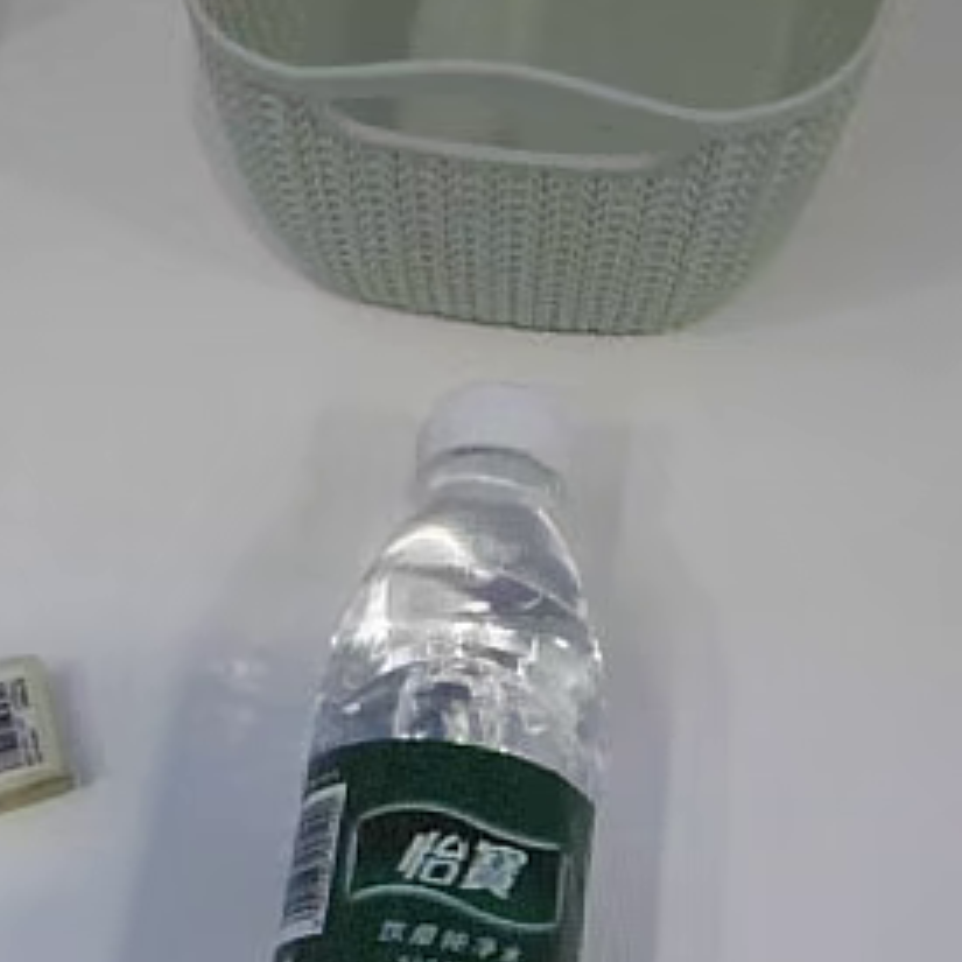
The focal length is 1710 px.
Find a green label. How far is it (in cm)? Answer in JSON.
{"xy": [442, 837], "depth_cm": 32.0}
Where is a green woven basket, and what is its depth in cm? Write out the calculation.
Location: (529, 152)
Opposite edges: (229, 146), (834, 146)
Size in the image = 834 - 229 = 605 px
Physical size ~ 13.4 cm
Distance from the camera = focal length * physical size / size in the image = 1710 * 13.4 / 605 = 37.9 cm
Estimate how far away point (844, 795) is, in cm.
37.7
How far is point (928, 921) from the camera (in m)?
0.36
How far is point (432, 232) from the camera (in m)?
0.39
